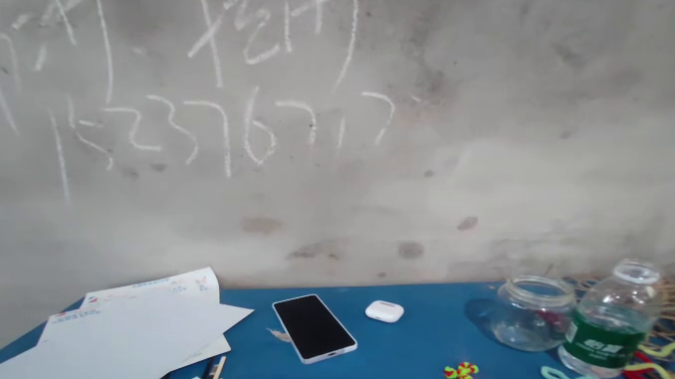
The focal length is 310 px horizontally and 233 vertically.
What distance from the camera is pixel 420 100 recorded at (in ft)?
1.619

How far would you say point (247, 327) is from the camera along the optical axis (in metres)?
0.416

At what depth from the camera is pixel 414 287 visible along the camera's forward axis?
1.799 ft

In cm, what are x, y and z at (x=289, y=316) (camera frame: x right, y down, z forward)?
(-7.6, 25.9, 43.7)

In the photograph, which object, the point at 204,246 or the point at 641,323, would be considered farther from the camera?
the point at 204,246

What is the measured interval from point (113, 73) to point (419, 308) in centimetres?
63.5

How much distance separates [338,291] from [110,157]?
479 millimetres

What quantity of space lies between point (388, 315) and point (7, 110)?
69.2 centimetres

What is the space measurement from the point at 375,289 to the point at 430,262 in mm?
128

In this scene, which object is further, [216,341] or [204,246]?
[204,246]

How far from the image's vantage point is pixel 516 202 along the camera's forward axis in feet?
1.750

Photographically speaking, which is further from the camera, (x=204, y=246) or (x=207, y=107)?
(x=204, y=246)

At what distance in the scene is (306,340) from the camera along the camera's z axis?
37.4 centimetres

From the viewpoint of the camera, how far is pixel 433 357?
0.336m

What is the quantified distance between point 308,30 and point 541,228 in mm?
539

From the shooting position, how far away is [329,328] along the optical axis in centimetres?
40.1

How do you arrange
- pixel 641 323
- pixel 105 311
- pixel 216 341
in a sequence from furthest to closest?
1. pixel 105 311
2. pixel 216 341
3. pixel 641 323

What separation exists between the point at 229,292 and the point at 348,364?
12.65 inches

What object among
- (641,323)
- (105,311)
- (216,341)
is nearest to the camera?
(641,323)

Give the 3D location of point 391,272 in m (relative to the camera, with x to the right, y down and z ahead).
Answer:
(0.105, 0.213, 0.577)

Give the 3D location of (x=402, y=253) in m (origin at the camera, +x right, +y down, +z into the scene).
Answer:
(0.122, 0.159, 0.566)

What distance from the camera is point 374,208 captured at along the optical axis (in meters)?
0.546

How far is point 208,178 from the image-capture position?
535 millimetres
